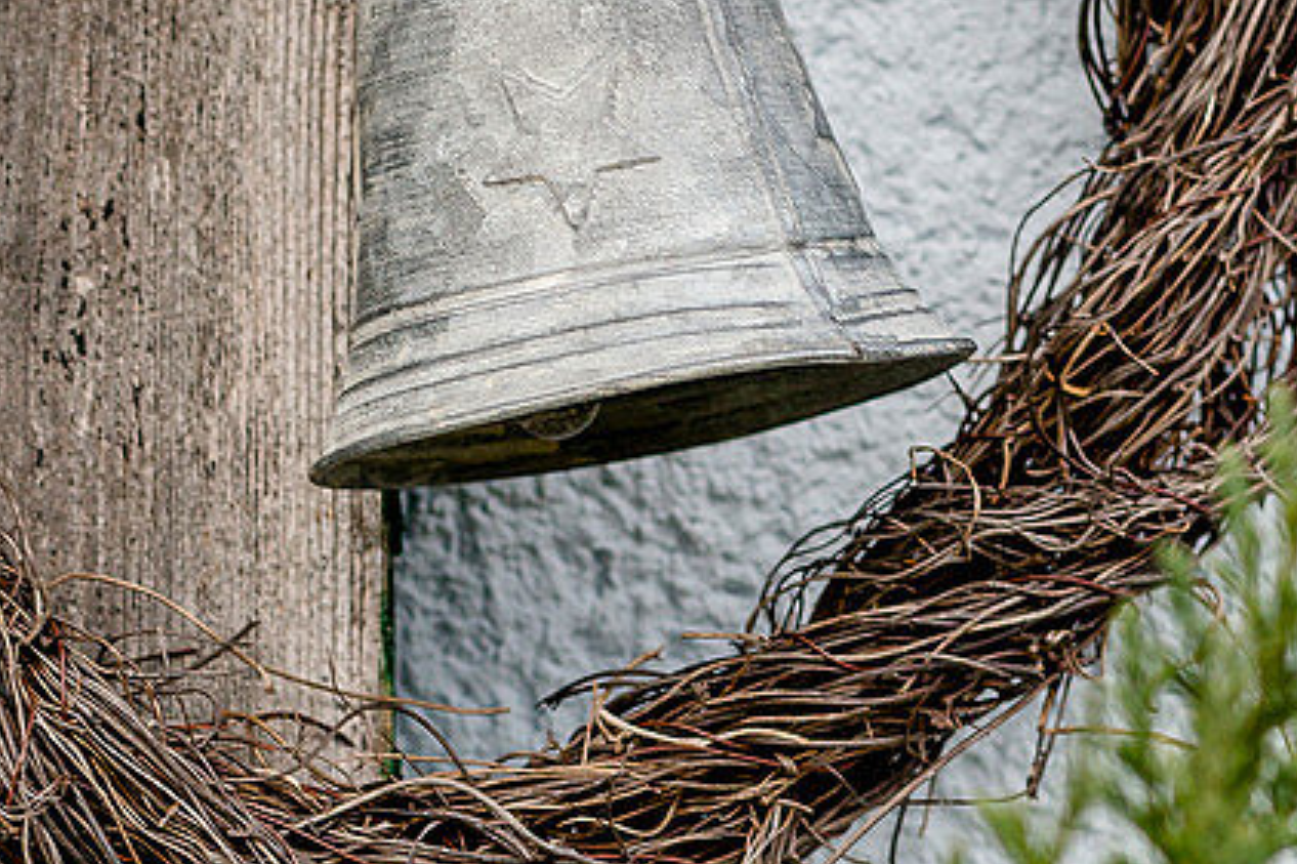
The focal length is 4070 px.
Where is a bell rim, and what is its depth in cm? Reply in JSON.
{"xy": [650, 435], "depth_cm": 80.5}
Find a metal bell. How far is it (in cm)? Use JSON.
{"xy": [582, 127], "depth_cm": 72.8}
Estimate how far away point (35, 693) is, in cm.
76.2
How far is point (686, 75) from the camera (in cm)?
73.2
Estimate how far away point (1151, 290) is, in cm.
78.1
